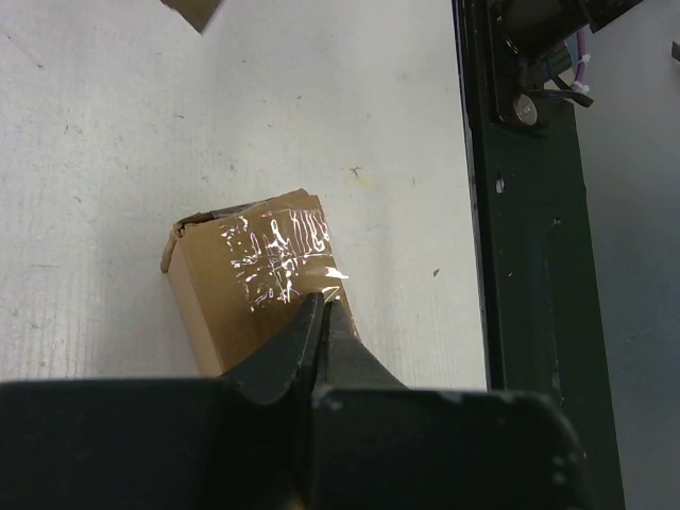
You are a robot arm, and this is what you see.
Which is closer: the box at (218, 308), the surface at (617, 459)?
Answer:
the box at (218, 308)
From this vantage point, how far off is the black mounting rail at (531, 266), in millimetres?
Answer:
about 354 millimetres
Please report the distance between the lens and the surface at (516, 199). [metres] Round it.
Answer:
about 0.36 metres
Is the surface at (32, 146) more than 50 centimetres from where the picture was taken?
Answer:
no
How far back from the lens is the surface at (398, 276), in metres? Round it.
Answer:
about 0.29 metres
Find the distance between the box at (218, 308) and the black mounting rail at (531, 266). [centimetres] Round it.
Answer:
about 30 centimetres
